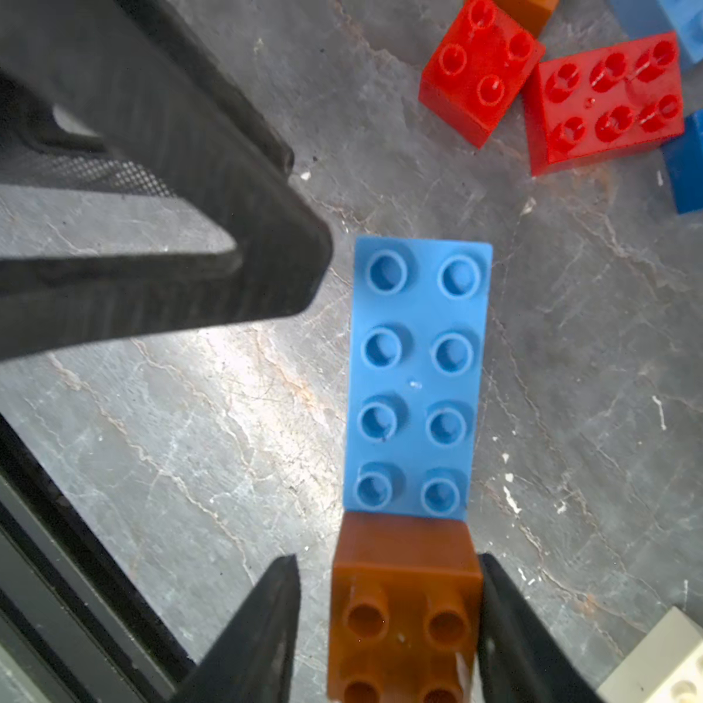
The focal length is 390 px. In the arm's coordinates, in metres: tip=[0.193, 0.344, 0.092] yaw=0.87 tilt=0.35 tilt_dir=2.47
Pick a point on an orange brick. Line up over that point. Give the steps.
Orange brick: pixel (407, 579)
Where the gripper would land: (385, 575)
Error right in the image ≈ 0.005 m
Error up in the image ≈ 0.010 m
Image right, in the arm's axes = (cos(yaw), sin(yaw)) = (cos(0.87), sin(0.87)) = (0.645, 0.764)
Image up, in the arm's axes = (-sin(yaw), cos(yaw)) = (-0.764, 0.645)
Move = error right · image right + error up · image up = 0.005 · (0.645, 0.764) + 0.010 · (-0.764, 0.645) = (-0.004, 0.010) m
New position = tip + move = (0.193, 0.344) + (-0.004, 0.010) = (0.189, 0.354) m
Length of the move = √((-0.004)² + 0.010²) = 0.011 m
Lined up before the move (within 0.02 m)? 0.011 < 0.02, so yes
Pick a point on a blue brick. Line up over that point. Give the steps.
Blue brick: pixel (419, 303)
Where the gripper would land: (385, 575)
Error right in the image ≈ 0.007 m
Error up in the image ≈ 0.061 m
Image right, in the arm's axes = (cos(yaw), sin(yaw)) = (cos(0.87), sin(0.87)) = (0.645, 0.764)
Image up, in the arm's axes = (-sin(yaw), cos(yaw)) = (-0.764, 0.645)
Move = error right · image right + error up · image up = 0.007 · (0.645, 0.764) + 0.061 · (-0.764, 0.645) = (-0.042, 0.045) m
New position = tip + move = (0.193, 0.344) + (-0.042, 0.045) = (0.151, 0.389) m
Length of the move = √((-0.042)² + 0.045²) = 0.062 m
Lined up before the move (within 0.02 m)? 0.062 ≥ 0.02, so no
